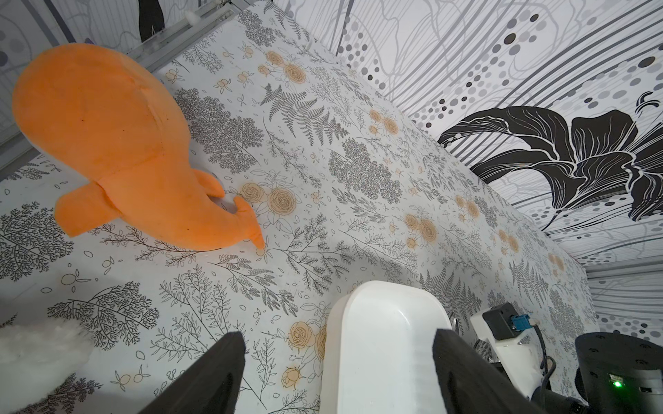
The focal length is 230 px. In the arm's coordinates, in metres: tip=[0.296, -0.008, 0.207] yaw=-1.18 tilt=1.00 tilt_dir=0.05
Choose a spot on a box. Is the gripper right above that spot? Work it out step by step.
Box: at (381, 358)
Going straight down, the gripper lands at: (252, 332)
Offset right in the image ≈ 0.169 m
Offset up in the image ≈ -0.031 m
Image right, in the arm's axes = (cos(yaw), sin(yaw)) = (cos(-1.18), sin(-1.18)) = (0.381, -0.925)
Image up, in the arm's axes = (-sin(yaw), cos(yaw)) = (0.925, 0.381)
Move = offset right × image right + offset up × image up = 0.169 × (0.381, -0.925) + (-0.031) × (0.925, 0.381) = (0.036, -0.168) m
Target = tip + move = (0.296, -0.008) + (0.036, -0.168) = (0.332, -0.176) m
Distance to move = √(0.036² + (-0.168)²) = 0.172 m
Lined up (within 0.02 m)? 0.172 ≥ 0.02, so no
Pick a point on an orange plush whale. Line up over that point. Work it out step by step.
Orange plush whale: at (107, 143)
Going straight down, the gripper lands at: (252, 332)
Offset right in the image ≈ -0.143 m
Offset up in the image ≈ 0.128 m
Image right, in the arm's axes = (cos(yaw), sin(yaw)) = (cos(-1.18), sin(-1.18)) = (0.381, -0.925)
Image up, in the arm's axes = (-sin(yaw), cos(yaw)) = (0.925, 0.381)
Move = offset right × image right + offset up × image up = -0.143 × (0.381, -0.925) + 0.128 × (0.925, 0.381) = (0.064, 0.181) m
Target = tip + move = (0.296, -0.008) + (0.064, 0.181) = (0.360, 0.173) m
Distance to move = √(0.064² + 0.181²) = 0.192 m
Lined up before moving (within 0.02 m)? 0.192 ≥ 0.02, so no
